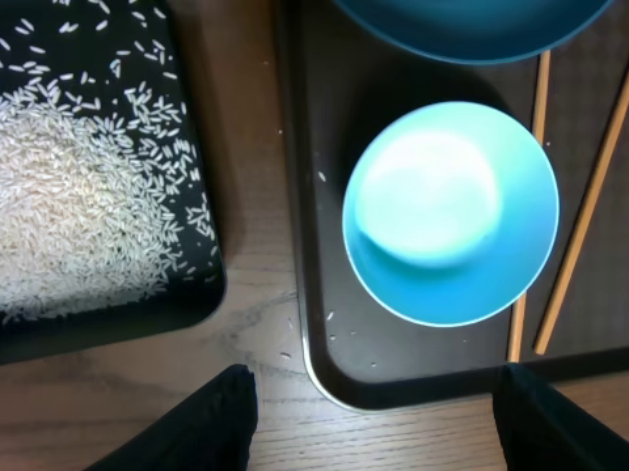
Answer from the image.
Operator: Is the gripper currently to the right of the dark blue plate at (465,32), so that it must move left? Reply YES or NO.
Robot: NO
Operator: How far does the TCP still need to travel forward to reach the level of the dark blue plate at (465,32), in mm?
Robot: 196 millimetres
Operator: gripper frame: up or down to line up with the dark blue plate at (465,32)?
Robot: Up
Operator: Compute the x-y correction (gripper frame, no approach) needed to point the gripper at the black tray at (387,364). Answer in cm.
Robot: Right: 1.1 centimetres; down: 13.0 centimetres
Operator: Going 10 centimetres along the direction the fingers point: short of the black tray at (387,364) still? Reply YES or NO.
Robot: YES
